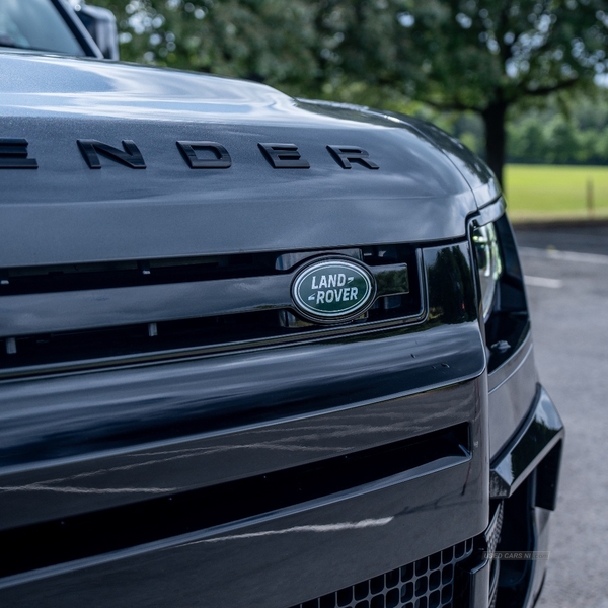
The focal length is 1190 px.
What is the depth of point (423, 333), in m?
1.307
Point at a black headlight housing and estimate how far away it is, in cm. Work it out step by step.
Location: (500, 287)
Edges: (494, 206), (506, 360)
Apparent size = √((506 - 494)² + (360 - 206)²) = 154 px
Actual size ≈ 20.0 cm
Depth = focal length · actual size / apparent size = 1190 · 20.0 / 154 = 154.5 cm
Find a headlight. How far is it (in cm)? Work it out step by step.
Location: (487, 263)
Edges: (486, 224), (486, 317)
Apparent size = 317 - 224 = 93 px
Actual size ≈ 11.7 cm
Depth = focal length · actual size / apparent size = 1190 · 11.7 / 93 = 149.7 cm
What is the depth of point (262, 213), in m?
1.223
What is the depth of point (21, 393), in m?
1.099
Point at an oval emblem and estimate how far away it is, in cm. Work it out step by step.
Location: (333, 291)
Edges: (292, 294), (375, 287)
Apparent size = √((375 - 292)² + (294 - 287)²) = 83 px
Actual size ≈ 8.7 cm
Depth = focal length · actual size / apparent size = 1190 · 8.7 / 83 = 124.7 cm
